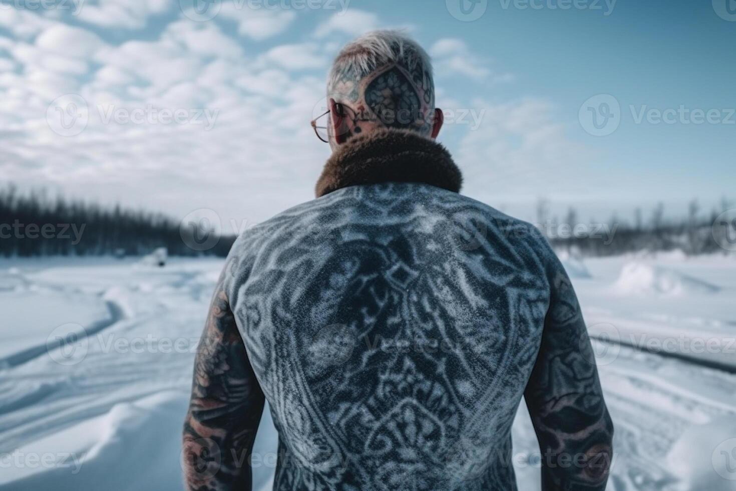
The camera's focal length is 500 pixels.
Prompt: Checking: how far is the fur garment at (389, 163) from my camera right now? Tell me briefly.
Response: Maybe 76.6 centimeters.

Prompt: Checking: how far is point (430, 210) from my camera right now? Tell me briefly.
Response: Maybe 73.9 centimeters.

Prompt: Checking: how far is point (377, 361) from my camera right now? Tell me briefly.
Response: Maybe 68.4 centimeters.

